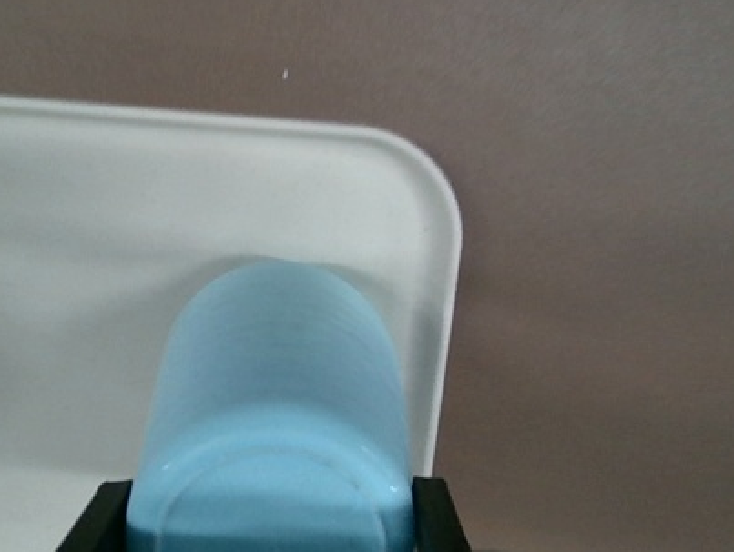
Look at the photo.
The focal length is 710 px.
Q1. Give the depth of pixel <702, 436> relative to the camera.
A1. 25.4 centimetres

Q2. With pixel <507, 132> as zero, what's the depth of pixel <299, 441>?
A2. -9.5 centimetres

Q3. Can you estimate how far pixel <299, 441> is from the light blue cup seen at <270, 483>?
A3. 0.9 centimetres

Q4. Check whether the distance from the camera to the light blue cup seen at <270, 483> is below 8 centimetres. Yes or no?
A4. no

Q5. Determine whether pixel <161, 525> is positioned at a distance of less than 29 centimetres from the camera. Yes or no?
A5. yes

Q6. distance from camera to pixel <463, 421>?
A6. 24.2 centimetres

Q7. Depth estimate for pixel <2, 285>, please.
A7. 21.2 centimetres

